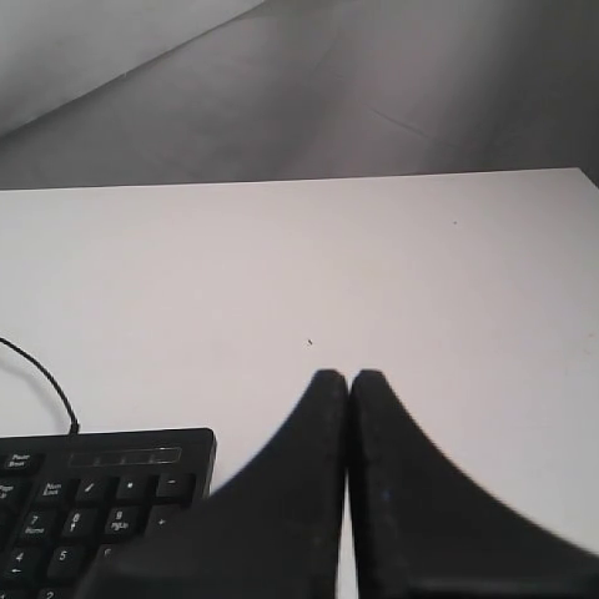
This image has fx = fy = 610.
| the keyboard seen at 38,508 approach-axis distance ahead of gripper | 14.0 centimetres. |
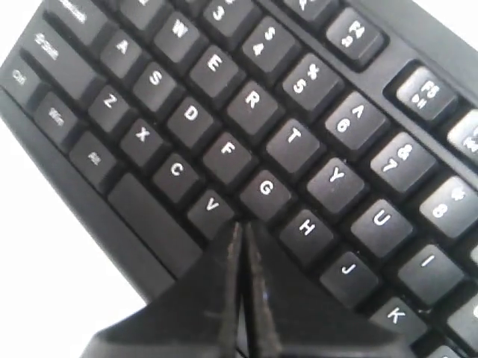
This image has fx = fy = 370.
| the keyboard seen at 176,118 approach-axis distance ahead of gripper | 3.4 centimetres. |
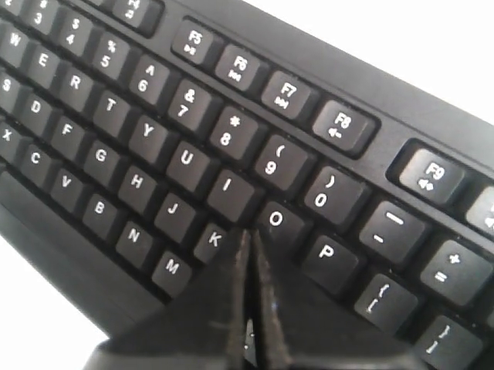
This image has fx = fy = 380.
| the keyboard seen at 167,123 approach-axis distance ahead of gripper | 3.7 centimetres. |
